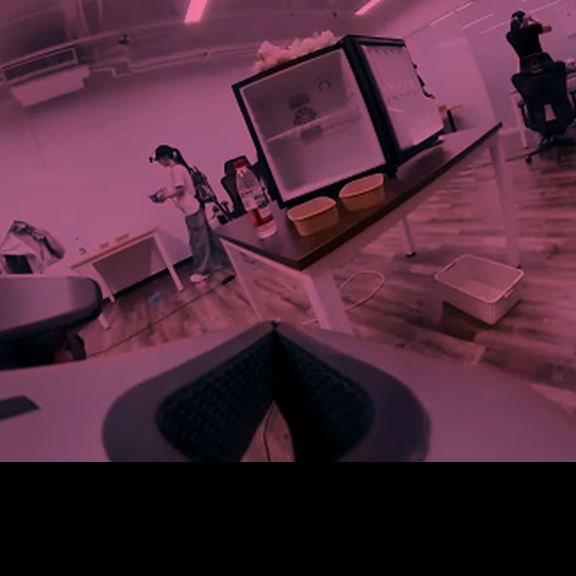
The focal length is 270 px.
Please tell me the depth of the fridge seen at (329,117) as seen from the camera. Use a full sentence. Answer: The depth at the fridge seen at (329,117) is 1.04 meters.
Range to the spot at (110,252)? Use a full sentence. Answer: From the look of it, the spot at (110,252) is 2.70 meters from the camera.
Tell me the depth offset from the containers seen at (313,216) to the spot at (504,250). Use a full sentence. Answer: The spot at (504,250) is farther from the camera than the containers seen at (313,216) by 0.77 meters.
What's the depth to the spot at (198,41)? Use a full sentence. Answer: Seen from the camera, the spot at (198,41) lies at a depth of 3.37 meters.
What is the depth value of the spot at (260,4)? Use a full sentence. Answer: The camera is separated from the spot at (260,4) by 3.74 meters.
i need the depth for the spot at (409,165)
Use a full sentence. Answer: Looking through the camera, the spot at (409,165) is about 0.91 meters away.
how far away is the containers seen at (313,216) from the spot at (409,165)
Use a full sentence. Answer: distance from the spot at (409,165) to the containers seen at (313,216) is roughly 0.52 meters
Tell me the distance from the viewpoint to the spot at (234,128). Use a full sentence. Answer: The photo places the spot at (234,128) at a depth of 3.92 meters.
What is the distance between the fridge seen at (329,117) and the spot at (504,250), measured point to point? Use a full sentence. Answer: The actual distance between the fridge seen at (329,117) and the spot at (504,250) is close to 1.34 meters.
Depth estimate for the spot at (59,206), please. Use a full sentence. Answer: From the viewpoint of this photo, the spot at (59,206) is 2.93 meters away.
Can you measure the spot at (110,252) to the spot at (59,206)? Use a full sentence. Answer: As the crow flies, the spot at (110,252) to the spot at (59,206) is 1.24 meters.
